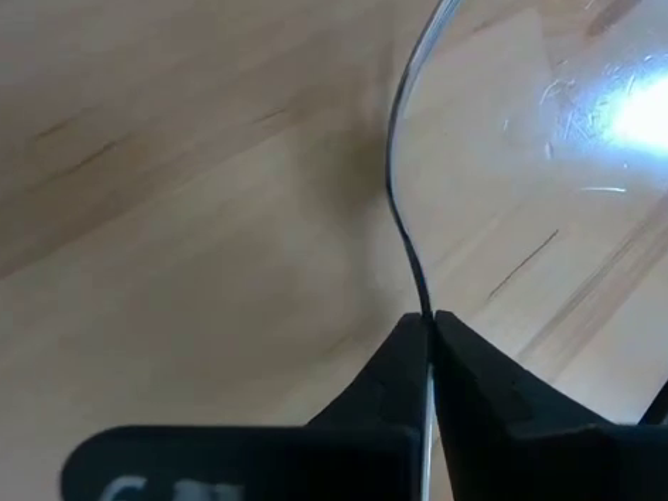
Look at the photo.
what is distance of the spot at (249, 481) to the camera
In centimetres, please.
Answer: Roughly 3.7 centimetres
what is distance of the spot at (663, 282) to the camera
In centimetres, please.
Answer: Roughly 19.0 centimetres
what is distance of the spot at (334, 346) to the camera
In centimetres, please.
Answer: Roughly 10.7 centimetres
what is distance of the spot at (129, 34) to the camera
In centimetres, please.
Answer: Roughly 7.8 centimetres
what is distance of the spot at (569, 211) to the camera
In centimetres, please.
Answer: Roughly 14.7 centimetres
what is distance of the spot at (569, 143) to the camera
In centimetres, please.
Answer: Roughly 14.1 centimetres
